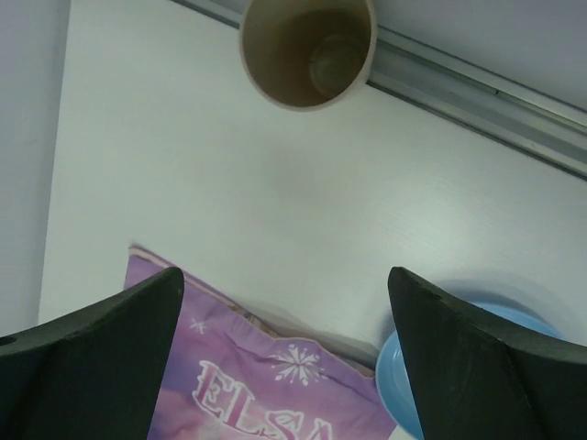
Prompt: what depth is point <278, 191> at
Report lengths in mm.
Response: The range from the camera to point <278, 191> is 393 millimeters.

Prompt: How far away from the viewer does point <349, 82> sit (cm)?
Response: Point <349, 82> lies at roughly 33.7 centimeters from the camera.

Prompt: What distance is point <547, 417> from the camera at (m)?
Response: The distance between the lens and point <547, 417> is 0.060 meters.

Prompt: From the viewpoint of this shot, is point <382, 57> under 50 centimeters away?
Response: yep

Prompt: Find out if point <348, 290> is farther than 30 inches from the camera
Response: nope

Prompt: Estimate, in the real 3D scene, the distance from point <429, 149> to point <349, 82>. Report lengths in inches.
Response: A string stretched from point <429, 149> to point <349, 82> would measure 3.8 inches.

